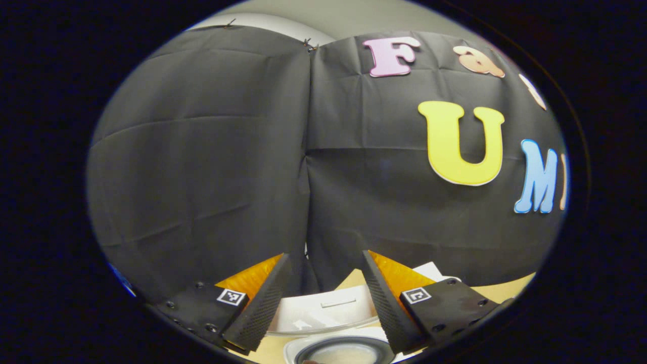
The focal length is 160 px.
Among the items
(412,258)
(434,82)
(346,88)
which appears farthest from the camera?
(346,88)

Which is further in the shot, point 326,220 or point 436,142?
point 326,220

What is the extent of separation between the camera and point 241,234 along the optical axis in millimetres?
568

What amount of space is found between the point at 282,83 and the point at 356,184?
66.9cm

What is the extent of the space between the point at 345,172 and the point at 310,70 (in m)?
0.747

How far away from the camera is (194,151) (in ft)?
1.364

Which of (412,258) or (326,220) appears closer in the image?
(412,258)

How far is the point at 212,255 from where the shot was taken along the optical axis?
468 millimetres

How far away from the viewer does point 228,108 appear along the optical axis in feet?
1.581

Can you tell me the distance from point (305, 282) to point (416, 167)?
962mm

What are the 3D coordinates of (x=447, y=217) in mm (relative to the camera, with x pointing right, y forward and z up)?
(464, 466, -144)

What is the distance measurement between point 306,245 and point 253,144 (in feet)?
2.335

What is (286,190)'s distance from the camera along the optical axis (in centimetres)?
72.6

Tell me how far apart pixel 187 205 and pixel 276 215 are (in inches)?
15.53

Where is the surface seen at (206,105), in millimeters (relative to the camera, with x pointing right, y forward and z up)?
(-434, 412, 329)

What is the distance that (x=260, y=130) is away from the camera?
0.601m

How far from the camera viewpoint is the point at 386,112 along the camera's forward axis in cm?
56.6

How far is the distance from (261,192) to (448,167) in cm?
73.4

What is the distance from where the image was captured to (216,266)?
471 millimetres

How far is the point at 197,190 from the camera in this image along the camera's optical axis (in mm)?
435

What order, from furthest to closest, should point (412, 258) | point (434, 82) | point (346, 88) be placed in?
point (346, 88) > point (412, 258) > point (434, 82)

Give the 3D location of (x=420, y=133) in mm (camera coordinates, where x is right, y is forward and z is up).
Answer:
(358, 496, 212)

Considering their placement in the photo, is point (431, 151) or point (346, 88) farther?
point (346, 88)
